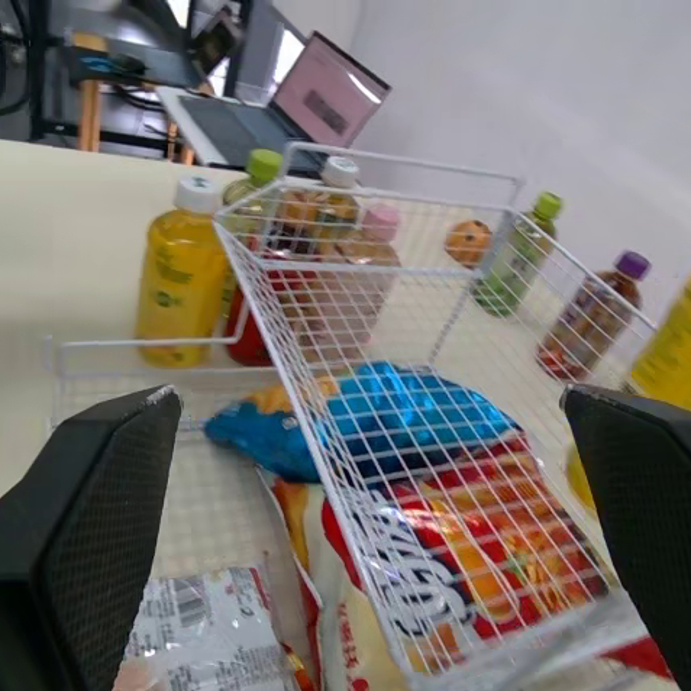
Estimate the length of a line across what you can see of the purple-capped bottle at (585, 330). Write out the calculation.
Actual size ~ 15.2 cm
Endpoints: (553, 376), (640, 255)
Apparent size = sqrt((640 - 553)**2 + (376 - 255)**2) = 149 px
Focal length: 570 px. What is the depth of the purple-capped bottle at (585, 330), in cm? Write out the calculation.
Depth = focal length * actual size / apparent size = 570 * 15.2 / 149 = 58.1 cm
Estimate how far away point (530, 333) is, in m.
0.667
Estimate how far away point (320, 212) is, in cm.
43.7
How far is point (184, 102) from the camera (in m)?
1.289
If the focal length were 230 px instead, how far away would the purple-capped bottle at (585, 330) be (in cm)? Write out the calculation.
Depth = focal length * actual size / apparent size = 230 * 15.2 / 149 = 23.5 cm
